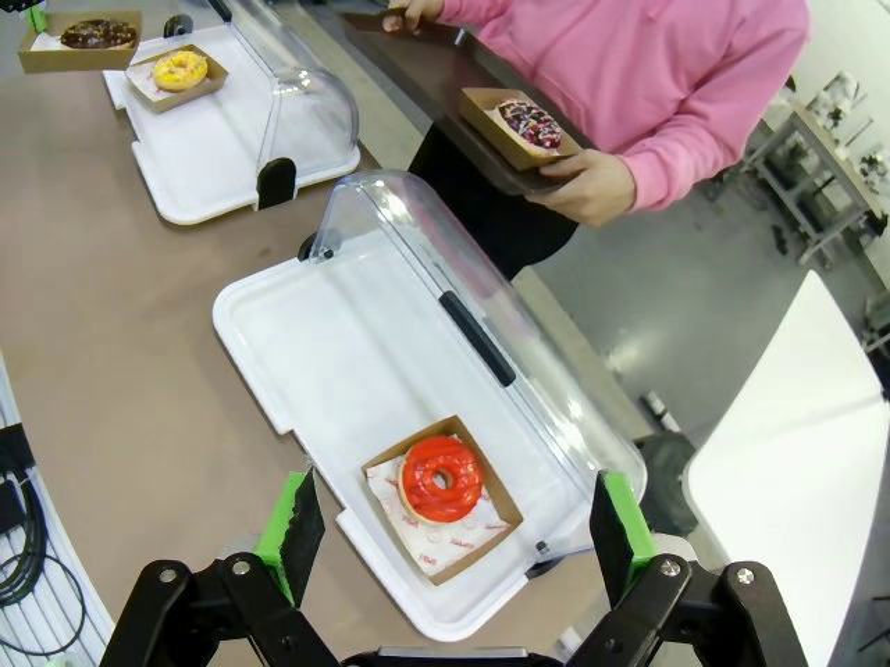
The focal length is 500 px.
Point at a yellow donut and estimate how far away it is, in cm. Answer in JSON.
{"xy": [181, 70], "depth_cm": 64.3}
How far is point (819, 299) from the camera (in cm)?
126.6
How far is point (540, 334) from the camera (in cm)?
46.0
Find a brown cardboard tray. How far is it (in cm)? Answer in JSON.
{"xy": [449, 427], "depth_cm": 55.3}
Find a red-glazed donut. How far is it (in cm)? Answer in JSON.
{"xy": [442, 457], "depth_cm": 52.3}
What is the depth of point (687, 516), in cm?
128.1
